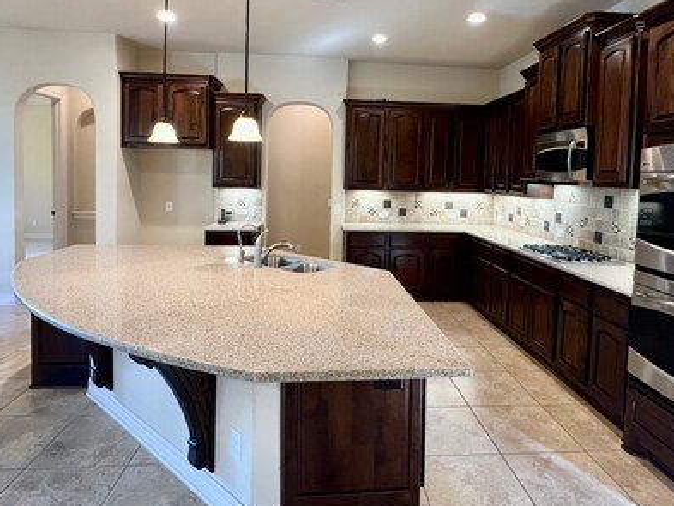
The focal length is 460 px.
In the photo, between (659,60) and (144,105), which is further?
(144,105)

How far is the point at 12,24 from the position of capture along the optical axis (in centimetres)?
452

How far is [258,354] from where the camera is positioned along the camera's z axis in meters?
1.60

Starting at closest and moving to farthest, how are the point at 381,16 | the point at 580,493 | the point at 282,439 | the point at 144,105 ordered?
the point at 282,439
the point at 580,493
the point at 381,16
the point at 144,105

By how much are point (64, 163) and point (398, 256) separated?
197 inches

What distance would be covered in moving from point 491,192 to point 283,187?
322 centimetres

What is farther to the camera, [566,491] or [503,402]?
[503,402]

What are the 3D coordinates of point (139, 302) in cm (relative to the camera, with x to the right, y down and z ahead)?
(-88, 21, 213)

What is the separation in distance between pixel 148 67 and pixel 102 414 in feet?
13.3

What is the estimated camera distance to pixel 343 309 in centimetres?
213

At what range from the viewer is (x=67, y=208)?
683 centimetres

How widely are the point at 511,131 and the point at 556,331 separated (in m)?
2.26

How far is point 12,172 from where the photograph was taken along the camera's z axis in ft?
16.1

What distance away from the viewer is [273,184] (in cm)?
714

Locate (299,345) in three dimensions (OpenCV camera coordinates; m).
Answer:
(-0.13, 0.32, 1.68)

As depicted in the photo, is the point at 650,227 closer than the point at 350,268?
Yes

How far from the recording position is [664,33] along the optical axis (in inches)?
84.8

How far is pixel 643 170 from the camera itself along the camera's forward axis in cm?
230

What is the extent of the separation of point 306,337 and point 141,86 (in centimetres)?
427

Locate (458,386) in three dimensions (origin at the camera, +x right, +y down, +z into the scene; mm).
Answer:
(890, 943, 3421)

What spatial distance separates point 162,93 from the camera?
16.0 feet

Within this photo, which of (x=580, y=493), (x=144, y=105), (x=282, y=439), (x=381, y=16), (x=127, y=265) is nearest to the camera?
(x=282, y=439)

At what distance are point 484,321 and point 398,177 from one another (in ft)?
6.24
